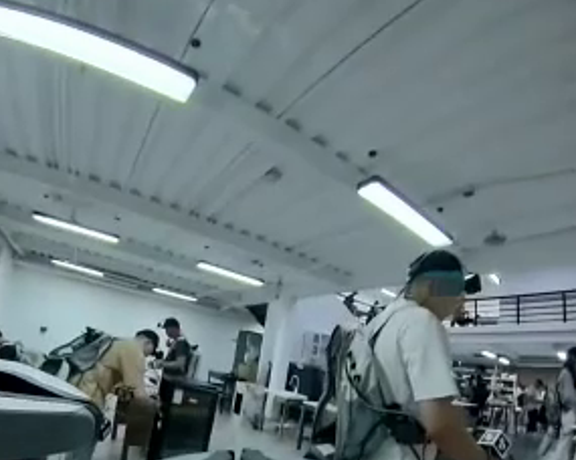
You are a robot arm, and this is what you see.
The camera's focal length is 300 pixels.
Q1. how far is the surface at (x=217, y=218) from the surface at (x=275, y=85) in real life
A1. about 212.8 centimetres

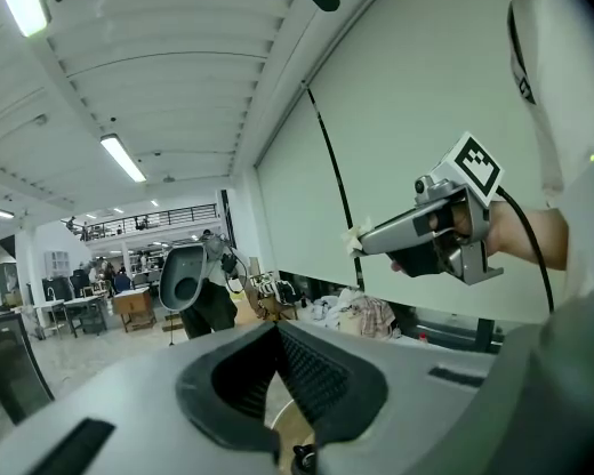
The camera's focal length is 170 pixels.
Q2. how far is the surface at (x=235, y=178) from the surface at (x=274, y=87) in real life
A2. about 232.9 centimetres

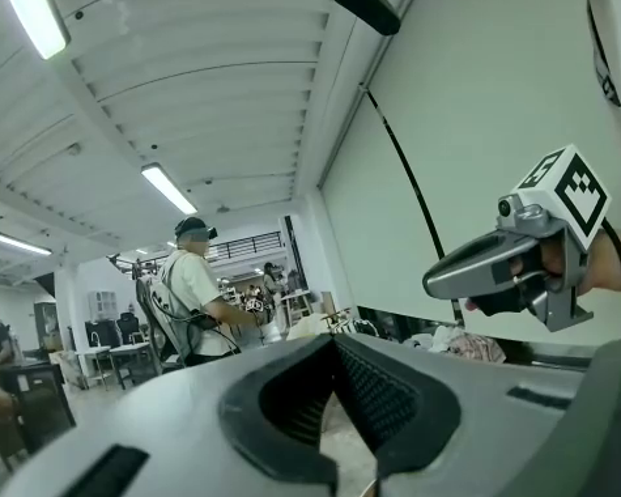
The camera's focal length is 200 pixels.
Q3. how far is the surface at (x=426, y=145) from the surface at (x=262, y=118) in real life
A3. about 161.7 centimetres

